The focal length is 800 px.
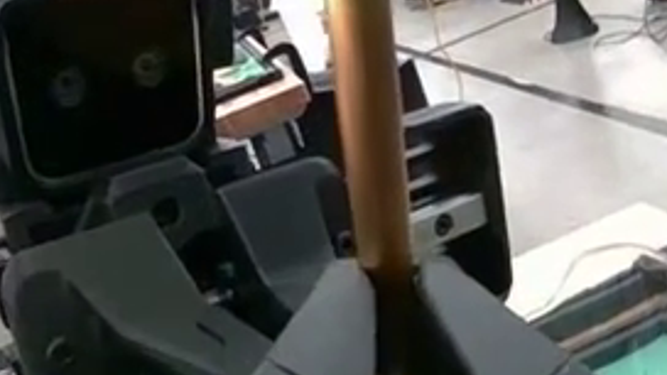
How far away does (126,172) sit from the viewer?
179mm

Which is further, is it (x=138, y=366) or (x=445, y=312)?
(x=138, y=366)

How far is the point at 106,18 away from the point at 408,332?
0.11 m

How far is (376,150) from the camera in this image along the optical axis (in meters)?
0.10

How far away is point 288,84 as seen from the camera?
5.893ft

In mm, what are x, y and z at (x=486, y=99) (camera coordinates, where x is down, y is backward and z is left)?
(-422, -3778, -725)

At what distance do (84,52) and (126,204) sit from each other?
0.03 m

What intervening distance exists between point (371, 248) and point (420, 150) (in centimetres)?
11.3

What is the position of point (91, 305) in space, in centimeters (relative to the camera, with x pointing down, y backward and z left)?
(2.1, -13.8, 4.2)

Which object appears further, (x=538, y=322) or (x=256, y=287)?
(x=538, y=322)

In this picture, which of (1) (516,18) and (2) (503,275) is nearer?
(2) (503,275)

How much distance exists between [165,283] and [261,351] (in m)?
0.03

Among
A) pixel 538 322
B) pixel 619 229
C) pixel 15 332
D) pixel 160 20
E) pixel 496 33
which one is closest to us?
pixel 15 332

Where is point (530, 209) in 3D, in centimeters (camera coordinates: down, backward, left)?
(7.2, -266.8, -65.8)

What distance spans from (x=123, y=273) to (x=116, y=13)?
0.198 feet

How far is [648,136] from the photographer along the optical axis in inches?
113.26

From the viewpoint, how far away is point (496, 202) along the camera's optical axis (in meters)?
0.21

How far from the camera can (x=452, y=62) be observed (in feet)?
14.34

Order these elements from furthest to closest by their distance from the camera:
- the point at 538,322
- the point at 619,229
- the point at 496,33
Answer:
the point at 496,33 > the point at 619,229 > the point at 538,322

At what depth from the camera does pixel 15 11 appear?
0.16 meters

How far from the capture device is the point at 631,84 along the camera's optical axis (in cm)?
341.1

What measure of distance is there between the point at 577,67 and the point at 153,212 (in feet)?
12.86

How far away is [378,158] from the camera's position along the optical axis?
96 millimetres
